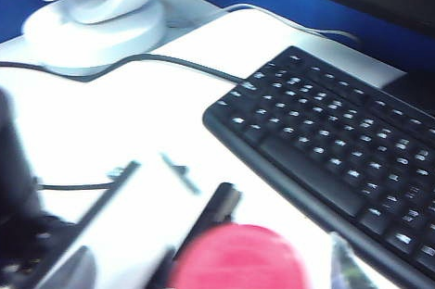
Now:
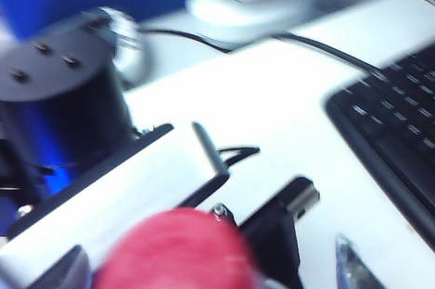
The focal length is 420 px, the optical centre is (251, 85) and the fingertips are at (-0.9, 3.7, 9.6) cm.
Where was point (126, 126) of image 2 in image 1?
[33, 184]
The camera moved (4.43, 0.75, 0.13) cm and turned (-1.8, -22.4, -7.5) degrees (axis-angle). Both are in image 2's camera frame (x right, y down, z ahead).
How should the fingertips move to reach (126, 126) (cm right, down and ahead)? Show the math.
Match in image 1: (33, 184)
Lens distortion: small
Without the rotation = (33, 184) rotated by (1.8, 22.4, 7.5) degrees = (206, 144)
Shift in x = 206 − 126 = 80 px
Pixels from centre = 206 − 251 = -45 px
Depth = (focal length × move right − pixels from centre × move ahead) / shift = (420 × 4.43 − (-45) × 0.13) / 80 = (1860.6 − (-5.85)) / 80 = 1866.45 / 80 = 23.3 cm
Right of the camera = (x − centre x) × depth / focal length = (126 − 251) × 23.3 / 420 = -6.9 cm
Down from the camera = (y − centre y) × depth / focal length = (126 − 85) × 23.3 / 420 = 2.3 cm
Offset = (right, down, depth) − fingertips = (-6.9, 2.3, 23.3) − (-0.9, 3.7, 9.6) = (-6.0, -1.4, 13.7) cm
Between the fingers? no
